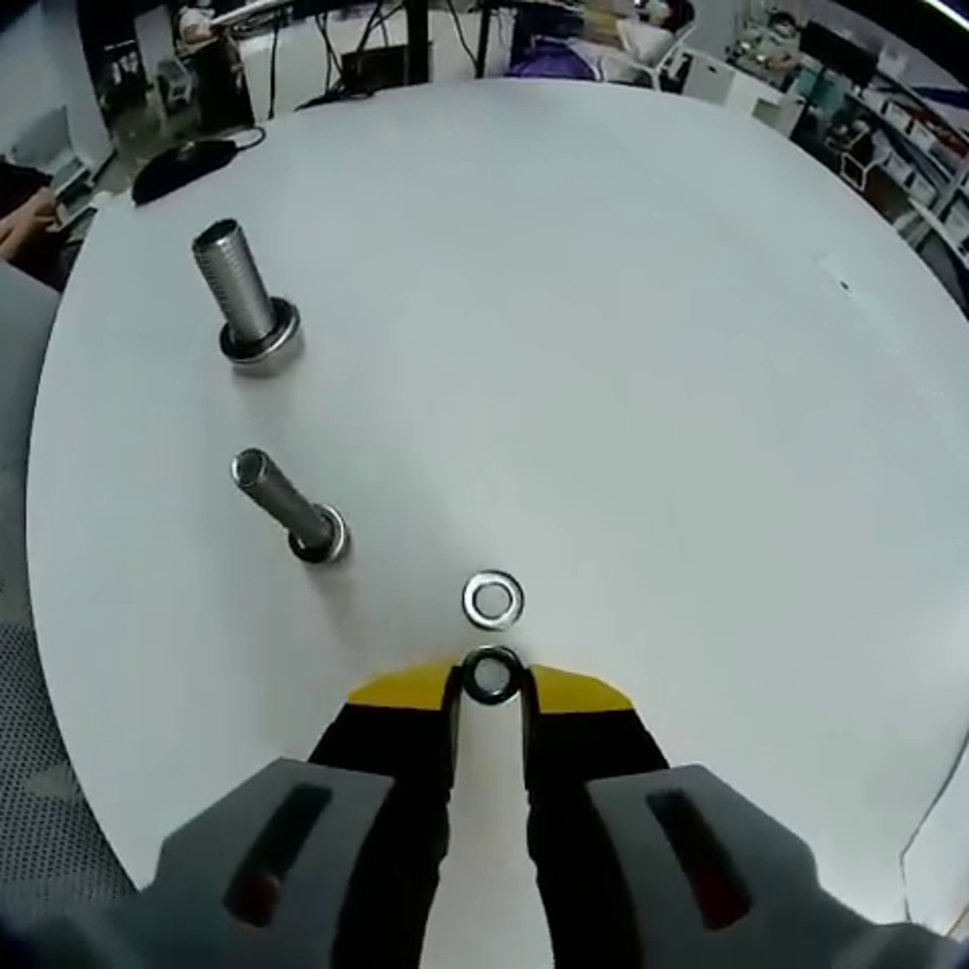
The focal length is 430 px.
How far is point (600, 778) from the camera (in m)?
0.06
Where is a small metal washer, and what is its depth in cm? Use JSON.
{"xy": [487, 580], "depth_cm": 13.4}
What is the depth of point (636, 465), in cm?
15.3
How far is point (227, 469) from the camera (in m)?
0.15
